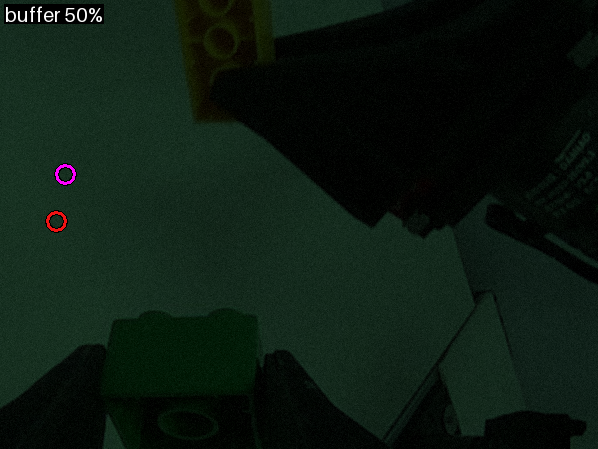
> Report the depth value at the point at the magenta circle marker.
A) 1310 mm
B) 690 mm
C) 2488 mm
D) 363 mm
D
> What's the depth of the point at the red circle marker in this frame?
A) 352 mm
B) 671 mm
A
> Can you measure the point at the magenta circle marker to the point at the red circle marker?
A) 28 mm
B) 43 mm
A
